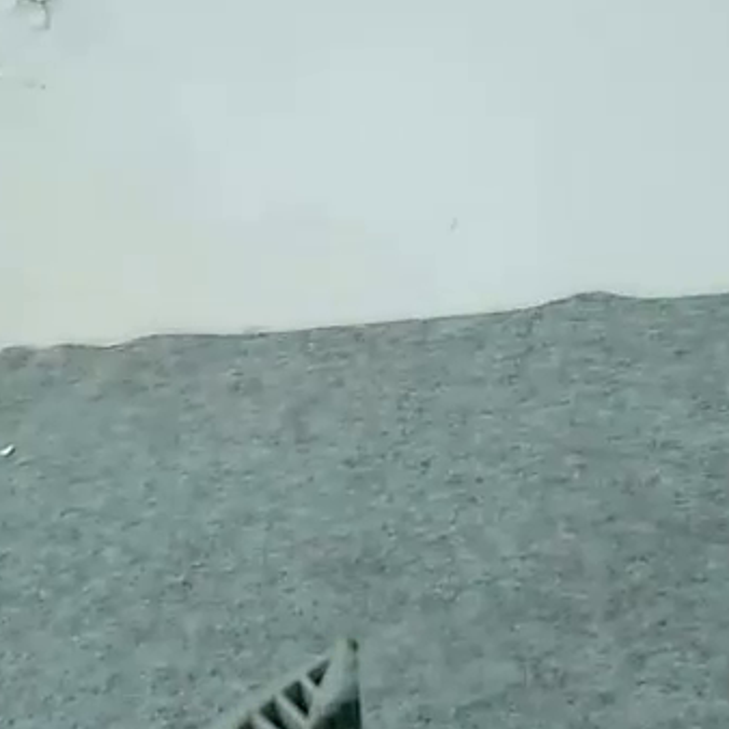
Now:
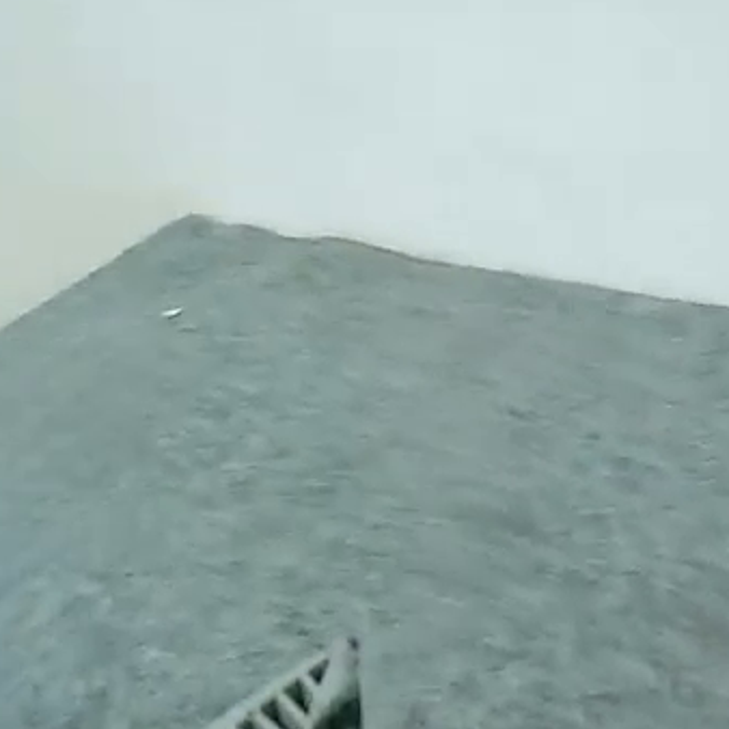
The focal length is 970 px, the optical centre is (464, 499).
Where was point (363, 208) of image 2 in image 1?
[164, 301]
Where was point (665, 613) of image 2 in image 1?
[516, 611]
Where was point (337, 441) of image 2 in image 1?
[187, 533]
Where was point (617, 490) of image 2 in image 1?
[454, 508]
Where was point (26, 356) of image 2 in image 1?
out of view
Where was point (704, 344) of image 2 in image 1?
[506, 348]
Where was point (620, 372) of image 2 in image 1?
[436, 395]
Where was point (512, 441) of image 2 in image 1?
[350, 488]
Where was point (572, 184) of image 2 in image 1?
[349, 232]
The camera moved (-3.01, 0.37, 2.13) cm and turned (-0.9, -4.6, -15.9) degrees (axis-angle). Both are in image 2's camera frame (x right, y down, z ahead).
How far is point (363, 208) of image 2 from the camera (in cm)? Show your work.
Match in image 1: (164, 301)
Lens distortion: small
With the camera's turn undone = (164, 301) rotated by (0.9, 4.6, 15.9) degrees = (312, 226)
Parallax in x = 312 - 363 = -51 px
Pixels from centre = 312 - 464 = -152 px
Depth = (focal length * move right - pixels from centre * move ahead) / parallax = (970 * (-3.01) - (-152) * 2.13) / (-51) = (-2919.7 - (-323.76)) / (-51) = -2595.94 / (-51) = 50.9 cm
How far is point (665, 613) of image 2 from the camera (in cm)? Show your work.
Match in image 1: (516, 611)
Lens distortion: small
With the camera's turn undone = (516, 611) rotated by (0.9, 4.6, 15.9) degrees = (563, 617)
Parallax in x = 563 - 665 = -102 px
Pixels from centre = 563 - 464 = 99 px
Depth = (focal length * move right - pixels from centre * move ahead) / parallax = (970 * (-3.01) - 99 * 2.13) / (-102) = (-2919.7 - 210.87) / (-102) = -3130.57 / (-102) = 30.7 cm
